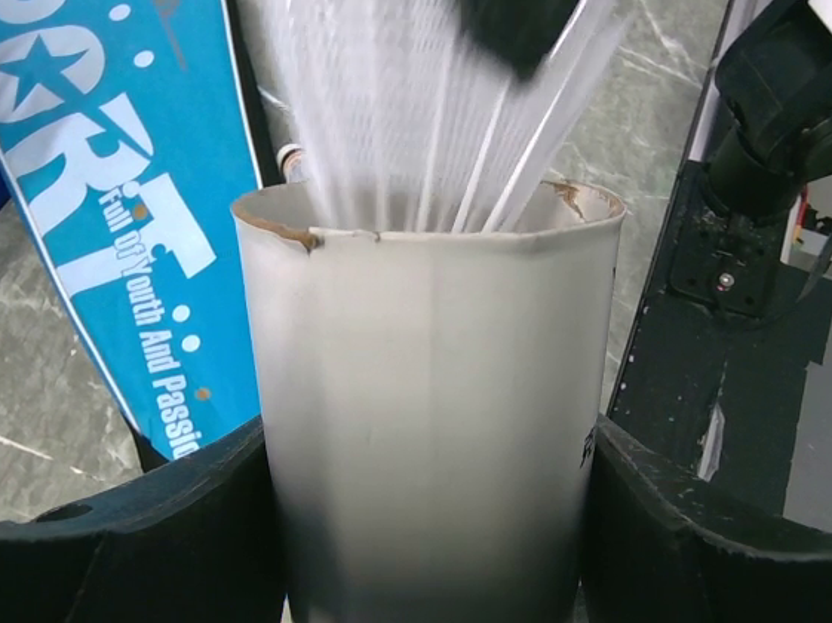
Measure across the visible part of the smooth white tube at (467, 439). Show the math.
Real size ≈ 5.4 cm
Edges: (267, 439), (591, 439)
Size in the image = 591 - 267 = 324 px
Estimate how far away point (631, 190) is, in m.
0.442
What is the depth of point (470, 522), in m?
0.086
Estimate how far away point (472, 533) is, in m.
0.087
